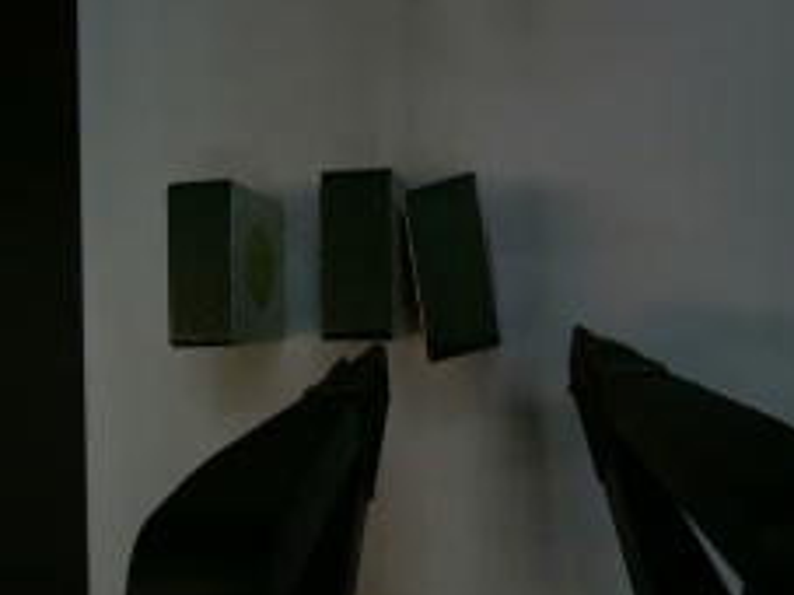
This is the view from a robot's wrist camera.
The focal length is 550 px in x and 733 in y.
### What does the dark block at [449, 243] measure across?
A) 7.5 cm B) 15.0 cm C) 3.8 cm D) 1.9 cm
D) 1.9 cm

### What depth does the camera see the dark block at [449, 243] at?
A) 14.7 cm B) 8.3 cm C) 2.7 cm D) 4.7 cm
A) 14.7 cm

